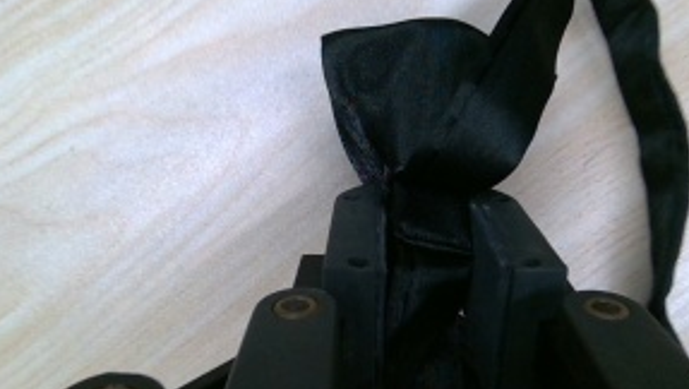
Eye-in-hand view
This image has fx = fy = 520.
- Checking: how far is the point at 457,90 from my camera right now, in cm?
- Depth: 10.1 cm.
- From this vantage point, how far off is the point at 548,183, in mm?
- Looks like 121 mm.
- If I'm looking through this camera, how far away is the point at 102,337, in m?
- The camera is 0.130 m from the point at 102,337.
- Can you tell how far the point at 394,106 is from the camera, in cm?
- Its depth is about 10.2 cm.
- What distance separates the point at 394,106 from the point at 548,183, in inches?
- ~1.8 in
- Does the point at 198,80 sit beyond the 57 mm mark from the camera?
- Yes
